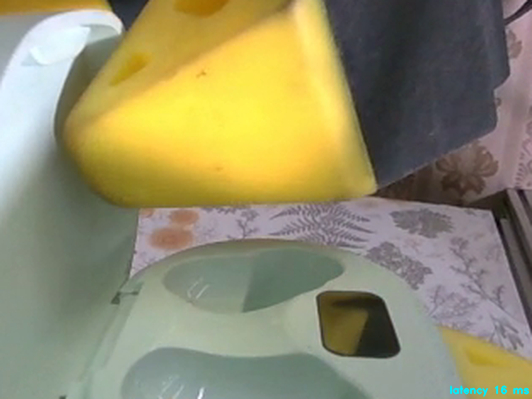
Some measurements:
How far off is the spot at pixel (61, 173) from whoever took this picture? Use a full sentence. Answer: Seen from the camera, the spot at pixel (61, 173) lies at a depth of 3.0 inches.
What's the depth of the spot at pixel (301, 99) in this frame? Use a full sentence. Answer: The z-distance from the camera to the spot at pixel (301, 99) is 3.1 inches.
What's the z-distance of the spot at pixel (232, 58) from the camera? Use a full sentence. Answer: The estimated depth of the spot at pixel (232, 58) from the camera is 2.9 inches.
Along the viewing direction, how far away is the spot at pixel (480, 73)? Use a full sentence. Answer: The z-distance from the camera to the spot at pixel (480, 73) is 4.0 inches.
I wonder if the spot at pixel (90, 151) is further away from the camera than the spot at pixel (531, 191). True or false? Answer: false
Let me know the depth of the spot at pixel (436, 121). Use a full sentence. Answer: The spot at pixel (436, 121) appears at a camera distance of 3.8 inches.
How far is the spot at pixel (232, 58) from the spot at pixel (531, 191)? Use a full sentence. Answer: The spot at pixel (531, 191) lies at a distance from the spot at pixel (232, 58) of about 28.5 inches.
